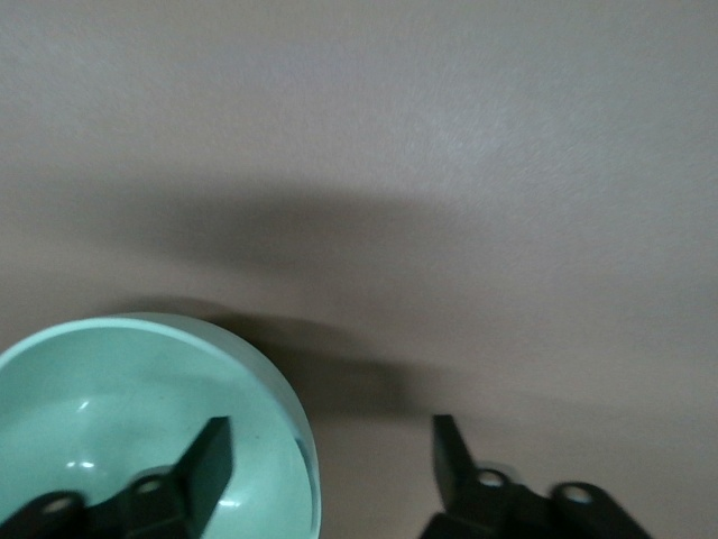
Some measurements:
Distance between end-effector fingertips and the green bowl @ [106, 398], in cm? 10.0
